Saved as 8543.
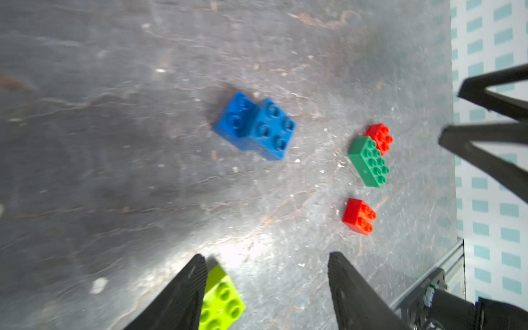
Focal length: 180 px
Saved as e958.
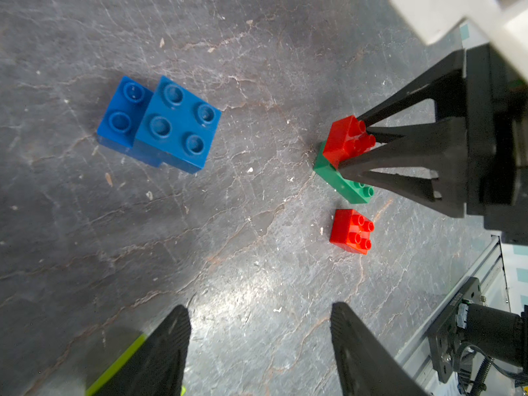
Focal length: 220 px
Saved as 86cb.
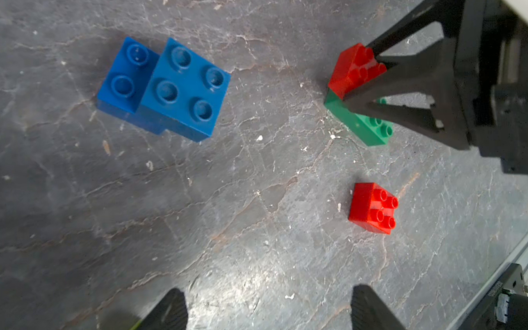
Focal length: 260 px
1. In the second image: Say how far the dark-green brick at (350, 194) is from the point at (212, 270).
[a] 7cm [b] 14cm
b
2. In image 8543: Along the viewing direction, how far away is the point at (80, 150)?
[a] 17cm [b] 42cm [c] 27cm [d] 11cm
d
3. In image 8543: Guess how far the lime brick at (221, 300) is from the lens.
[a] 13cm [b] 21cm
a
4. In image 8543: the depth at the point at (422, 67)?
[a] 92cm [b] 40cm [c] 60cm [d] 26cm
b
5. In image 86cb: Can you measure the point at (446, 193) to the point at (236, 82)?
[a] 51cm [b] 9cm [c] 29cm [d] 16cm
c
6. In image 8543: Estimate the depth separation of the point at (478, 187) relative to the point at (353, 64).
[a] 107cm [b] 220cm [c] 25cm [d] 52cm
c
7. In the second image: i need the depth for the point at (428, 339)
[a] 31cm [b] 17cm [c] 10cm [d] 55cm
a
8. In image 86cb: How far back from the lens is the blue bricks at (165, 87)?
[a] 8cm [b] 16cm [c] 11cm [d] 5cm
c
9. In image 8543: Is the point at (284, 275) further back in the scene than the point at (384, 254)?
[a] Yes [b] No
b
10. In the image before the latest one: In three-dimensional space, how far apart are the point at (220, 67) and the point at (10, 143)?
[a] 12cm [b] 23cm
a
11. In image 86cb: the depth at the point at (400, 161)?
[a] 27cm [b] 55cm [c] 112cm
a
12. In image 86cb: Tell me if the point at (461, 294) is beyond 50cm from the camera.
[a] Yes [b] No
b
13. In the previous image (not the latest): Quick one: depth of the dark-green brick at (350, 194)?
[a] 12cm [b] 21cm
b
